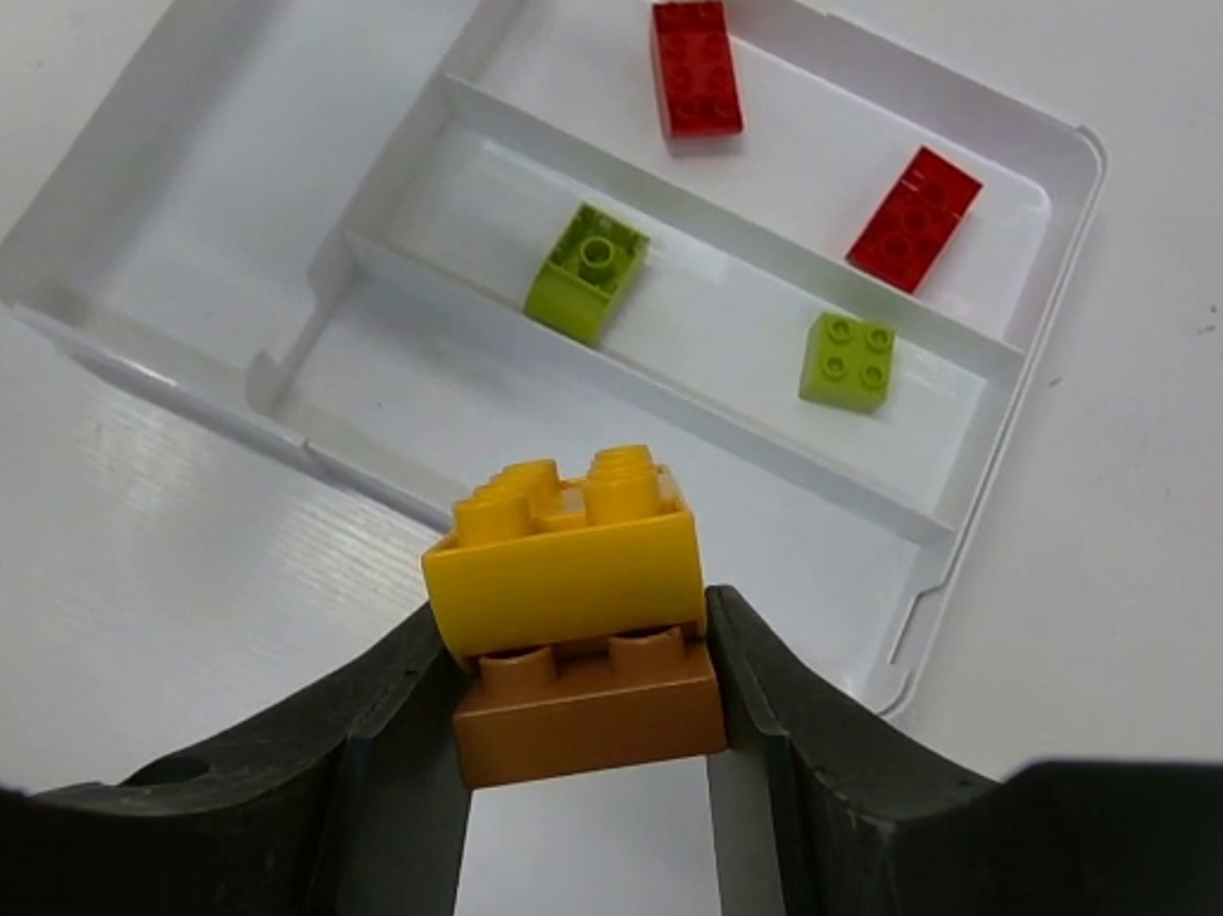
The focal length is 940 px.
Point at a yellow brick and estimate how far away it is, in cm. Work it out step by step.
Pixel: (548, 557)
Opposite edges: (423, 567), (695, 536)
Size in the image = sqrt((695 - 423)**2 + (567 - 536)**2) = 274 px
Actual size ~ 3.2 cm
Distance from the camera = focal length * actual size / size in the image = 940 * 3.2 / 274 = 11.0 cm
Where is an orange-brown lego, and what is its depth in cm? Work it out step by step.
Pixel: (543, 717)
Opposite edges: (455, 726), (717, 686)
Size in the image = sqrt((717 - 455)**2 + (726 - 686)**2) = 265 px
Actual size ~ 3.1 cm
Distance from the camera = focal length * actual size / size in the image = 940 * 3.1 / 265 = 11.0 cm
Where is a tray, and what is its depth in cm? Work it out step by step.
Pixel: (293, 231)
Opposite edges: (138, 57), (1009, 428)
Size in the image = sqrt((1009 - 138)**2 + (428 - 57)**2) = 947 px
Actual size ~ 37.3 cm
Distance from the camera = focal length * actual size / size in the image = 940 * 37.3 / 947 = 37.0 cm
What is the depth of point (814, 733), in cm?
8.7
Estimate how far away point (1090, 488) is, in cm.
39.7
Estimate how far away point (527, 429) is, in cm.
37.7
